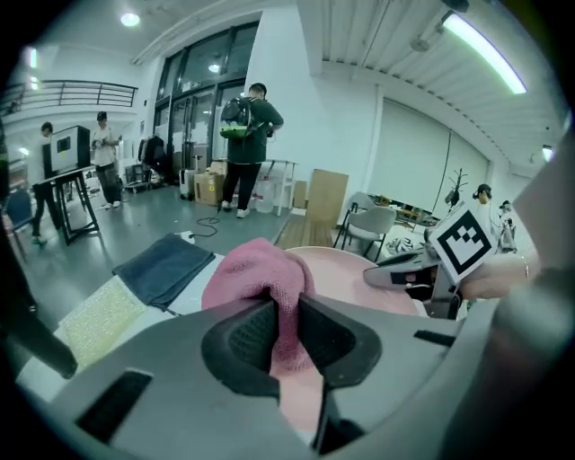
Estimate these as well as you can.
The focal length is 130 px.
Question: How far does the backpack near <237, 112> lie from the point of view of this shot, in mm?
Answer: Looks like 1032 millimeters.

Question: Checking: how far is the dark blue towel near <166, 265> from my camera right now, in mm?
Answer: The depth is 189 millimeters.

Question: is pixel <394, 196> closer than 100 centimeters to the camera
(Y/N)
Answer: N

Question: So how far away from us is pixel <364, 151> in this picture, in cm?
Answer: Its depth is about 198.1 centimeters.

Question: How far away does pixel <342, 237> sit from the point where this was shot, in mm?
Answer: The depth is 2111 millimeters.

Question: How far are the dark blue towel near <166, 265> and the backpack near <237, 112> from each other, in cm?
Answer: Close to 146.3 centimeters.

